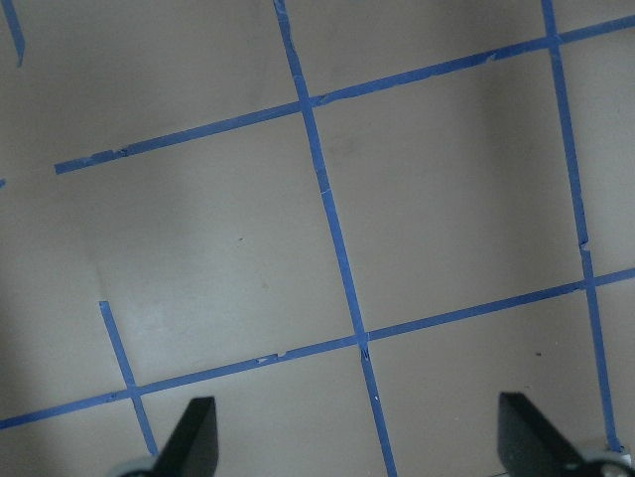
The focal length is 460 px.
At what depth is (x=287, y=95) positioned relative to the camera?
0.436 m

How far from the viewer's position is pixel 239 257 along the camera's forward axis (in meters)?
0.463

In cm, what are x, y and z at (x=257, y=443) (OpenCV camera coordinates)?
(-6.7, 22.2, 49.9)

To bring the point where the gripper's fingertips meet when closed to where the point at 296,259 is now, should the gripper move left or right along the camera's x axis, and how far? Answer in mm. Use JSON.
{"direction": "left", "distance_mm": 35}

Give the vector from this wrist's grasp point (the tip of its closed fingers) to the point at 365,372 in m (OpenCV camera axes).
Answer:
(0.037, 0.083, 0.325)

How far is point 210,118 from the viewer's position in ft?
1.442

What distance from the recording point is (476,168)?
1.473 ft

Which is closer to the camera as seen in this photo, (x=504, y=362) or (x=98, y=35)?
(x=98, y=35)

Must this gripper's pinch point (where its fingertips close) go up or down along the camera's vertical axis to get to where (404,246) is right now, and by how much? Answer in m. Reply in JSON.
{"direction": "up", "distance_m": 0.049}

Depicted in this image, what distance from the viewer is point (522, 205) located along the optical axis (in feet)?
1.495

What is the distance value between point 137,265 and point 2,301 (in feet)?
0.479

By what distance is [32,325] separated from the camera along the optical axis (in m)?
0.474

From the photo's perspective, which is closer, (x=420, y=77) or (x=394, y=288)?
(x=420, y=77)

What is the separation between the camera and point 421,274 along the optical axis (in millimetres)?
467

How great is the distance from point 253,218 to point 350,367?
0.609 ft

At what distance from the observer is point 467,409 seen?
494 millimetres

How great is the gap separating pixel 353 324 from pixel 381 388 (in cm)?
7.7

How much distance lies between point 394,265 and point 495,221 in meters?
0.109

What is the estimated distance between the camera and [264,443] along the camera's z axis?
19.66 inches

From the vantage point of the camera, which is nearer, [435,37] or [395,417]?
[435,37]

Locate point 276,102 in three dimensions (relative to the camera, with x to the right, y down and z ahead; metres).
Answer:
(-0.041, -0.128, 0.437)

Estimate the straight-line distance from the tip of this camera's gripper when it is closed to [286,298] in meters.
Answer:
0.314

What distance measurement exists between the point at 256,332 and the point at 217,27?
11.71 inches

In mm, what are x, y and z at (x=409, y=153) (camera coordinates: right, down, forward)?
(87, -82, 446)

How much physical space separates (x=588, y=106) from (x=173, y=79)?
395mm
